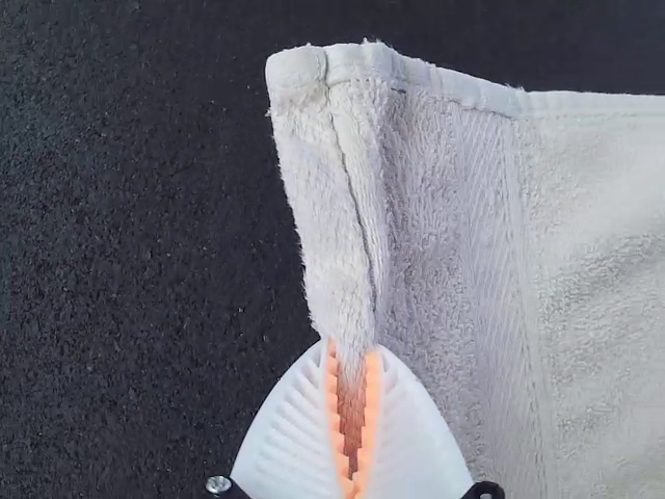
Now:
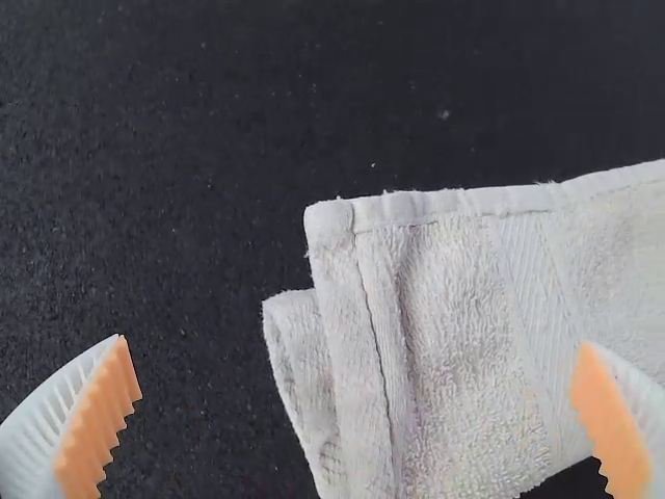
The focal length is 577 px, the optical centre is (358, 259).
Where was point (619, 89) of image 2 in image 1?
out of view
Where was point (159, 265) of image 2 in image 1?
out of view
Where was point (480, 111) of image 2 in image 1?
out of view
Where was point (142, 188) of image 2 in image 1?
out of view
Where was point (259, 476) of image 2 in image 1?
out of view
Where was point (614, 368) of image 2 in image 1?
moved
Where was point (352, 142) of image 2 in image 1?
out of view
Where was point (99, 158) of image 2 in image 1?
out of view
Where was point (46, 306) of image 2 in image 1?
out of view
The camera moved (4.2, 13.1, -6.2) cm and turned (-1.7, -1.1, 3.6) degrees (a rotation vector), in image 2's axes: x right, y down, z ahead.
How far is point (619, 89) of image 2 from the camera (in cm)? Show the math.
In image 1: out of view, so can't triangulate
Estimated depth: about 22.8 cm
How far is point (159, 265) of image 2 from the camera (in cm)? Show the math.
In image 1: out of view, so can't triangulate
Estimated depth: about 18.3 cm
